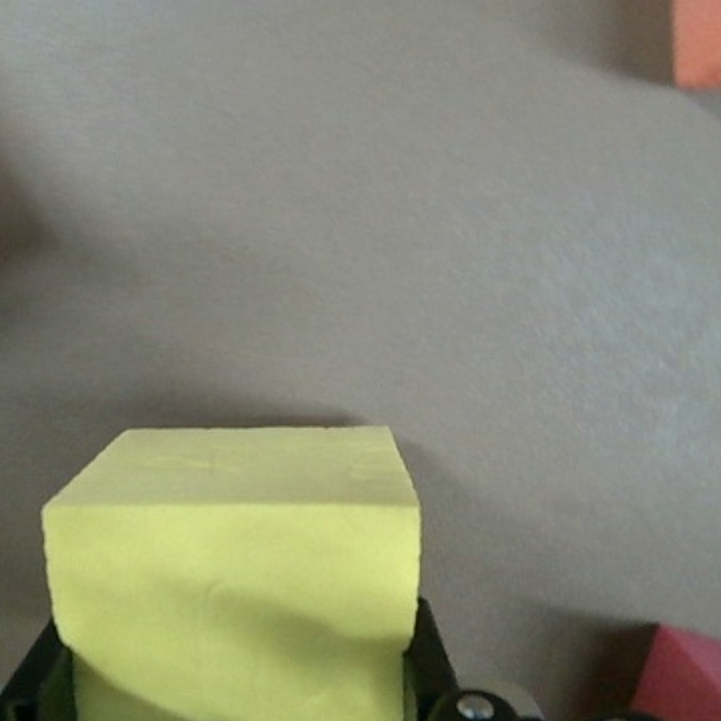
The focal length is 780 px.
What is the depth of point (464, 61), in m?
0.193
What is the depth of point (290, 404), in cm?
20.2
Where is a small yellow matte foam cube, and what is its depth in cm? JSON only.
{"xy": [235, 567], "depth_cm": 12.9}
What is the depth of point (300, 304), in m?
0.200
